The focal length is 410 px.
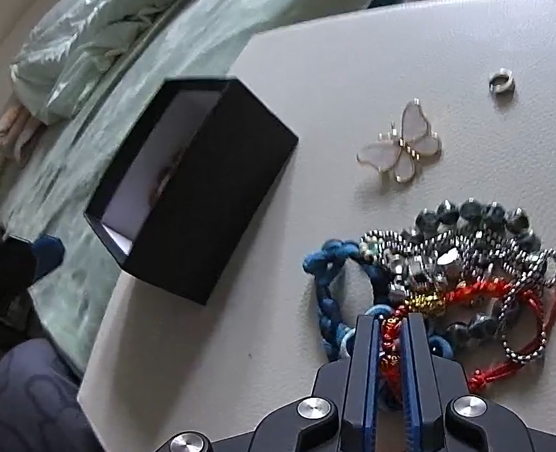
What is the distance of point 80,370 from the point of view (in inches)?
12.80

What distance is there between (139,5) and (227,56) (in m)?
0.57

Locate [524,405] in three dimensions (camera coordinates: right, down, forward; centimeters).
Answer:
(7.6, 6.0, 10.6)

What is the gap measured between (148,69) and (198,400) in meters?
0.50

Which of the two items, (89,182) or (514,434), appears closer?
(514,434)

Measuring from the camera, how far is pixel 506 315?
120 millimetres

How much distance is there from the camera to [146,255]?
0.669ft

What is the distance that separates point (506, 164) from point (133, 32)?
0.88 metres

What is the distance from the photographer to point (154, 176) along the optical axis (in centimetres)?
29.7

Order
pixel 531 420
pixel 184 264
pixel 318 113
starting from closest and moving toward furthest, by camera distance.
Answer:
pixel 531 420, pixel 184 264, pixel 318 113

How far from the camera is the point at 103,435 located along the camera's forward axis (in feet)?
0.83

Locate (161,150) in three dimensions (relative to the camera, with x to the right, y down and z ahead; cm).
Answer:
(-8.8, -5.4, 29.4)

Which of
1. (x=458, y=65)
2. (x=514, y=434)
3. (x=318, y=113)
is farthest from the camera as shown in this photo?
(x=318, y=113)

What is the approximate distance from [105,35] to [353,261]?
0.93 m

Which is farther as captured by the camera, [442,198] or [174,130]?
[174,130]

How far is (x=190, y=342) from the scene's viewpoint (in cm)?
22.9

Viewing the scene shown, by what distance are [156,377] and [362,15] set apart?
10.97 inches

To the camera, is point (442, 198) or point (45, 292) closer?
point (442, 198)

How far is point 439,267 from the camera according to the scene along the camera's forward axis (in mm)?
139

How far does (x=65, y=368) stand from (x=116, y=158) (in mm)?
210

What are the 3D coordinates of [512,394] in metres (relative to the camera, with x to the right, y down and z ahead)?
(0.074, 0.057, 0.111)

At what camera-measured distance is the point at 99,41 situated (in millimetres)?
858

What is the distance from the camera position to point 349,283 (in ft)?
0.58
